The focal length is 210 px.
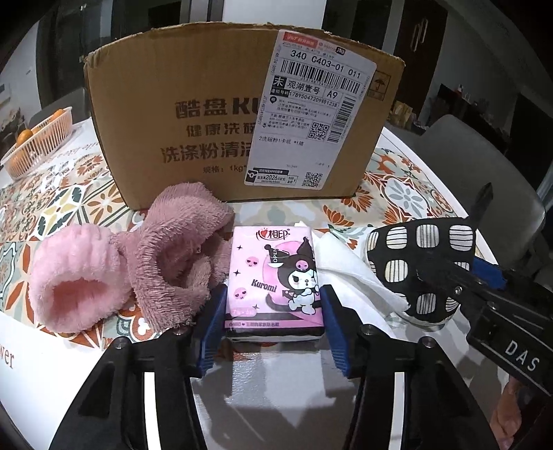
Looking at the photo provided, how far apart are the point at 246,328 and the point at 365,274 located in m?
0.082

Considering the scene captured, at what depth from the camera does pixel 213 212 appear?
135mm

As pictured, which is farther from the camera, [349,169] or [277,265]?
[349,169]

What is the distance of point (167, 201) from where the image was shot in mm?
134

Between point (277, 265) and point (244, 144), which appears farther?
point (244, 144)

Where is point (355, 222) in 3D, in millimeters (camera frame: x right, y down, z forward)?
(78, -12, 193)

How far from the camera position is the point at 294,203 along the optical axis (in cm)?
19.9

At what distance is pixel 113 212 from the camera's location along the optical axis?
167 millimetres

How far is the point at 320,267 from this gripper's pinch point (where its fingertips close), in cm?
3.6

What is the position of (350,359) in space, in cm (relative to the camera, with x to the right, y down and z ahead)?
(2.8, 4.5, 6.4)

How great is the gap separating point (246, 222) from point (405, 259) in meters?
0.129

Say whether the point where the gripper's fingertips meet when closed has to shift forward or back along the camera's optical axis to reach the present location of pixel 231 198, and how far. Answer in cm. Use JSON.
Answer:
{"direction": "forward", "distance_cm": 5.3}

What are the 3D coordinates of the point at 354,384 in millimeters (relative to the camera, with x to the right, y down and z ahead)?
(50, 93, 103)

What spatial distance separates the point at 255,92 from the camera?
113 mm

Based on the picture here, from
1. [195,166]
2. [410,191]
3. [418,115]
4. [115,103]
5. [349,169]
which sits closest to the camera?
[115,103]

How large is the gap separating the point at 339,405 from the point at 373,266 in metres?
0.104

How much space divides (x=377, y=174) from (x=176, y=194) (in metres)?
0.254

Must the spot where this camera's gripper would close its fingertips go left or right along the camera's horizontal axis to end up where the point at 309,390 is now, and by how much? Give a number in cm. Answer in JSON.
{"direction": "right", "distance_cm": 2.1}

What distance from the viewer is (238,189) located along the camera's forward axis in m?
0.177

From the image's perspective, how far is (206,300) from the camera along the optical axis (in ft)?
0.342

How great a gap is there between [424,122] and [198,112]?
117.64 inches

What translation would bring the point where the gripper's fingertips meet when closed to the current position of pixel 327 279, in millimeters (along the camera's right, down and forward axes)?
(36, -6, 4)

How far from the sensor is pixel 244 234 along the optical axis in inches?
5.26

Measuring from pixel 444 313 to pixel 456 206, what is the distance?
0.800 ft

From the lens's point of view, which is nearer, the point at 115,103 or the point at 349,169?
the point at 115,103

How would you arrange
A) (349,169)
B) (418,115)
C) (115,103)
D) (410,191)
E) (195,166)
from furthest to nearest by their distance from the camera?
(418,115), (410,191), (349,169), (195,166), (115,103)

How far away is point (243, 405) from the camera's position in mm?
91
